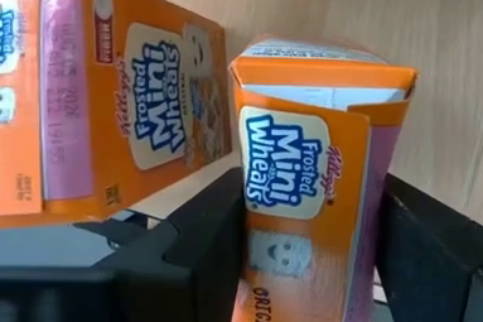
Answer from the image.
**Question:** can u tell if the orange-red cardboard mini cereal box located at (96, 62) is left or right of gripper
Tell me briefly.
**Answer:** Going by the photo, left.

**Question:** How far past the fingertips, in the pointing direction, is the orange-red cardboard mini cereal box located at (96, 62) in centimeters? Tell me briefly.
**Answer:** 1.8 cm along the approach axis.

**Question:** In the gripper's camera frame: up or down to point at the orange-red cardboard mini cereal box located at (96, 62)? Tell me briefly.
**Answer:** Camera frame says up.

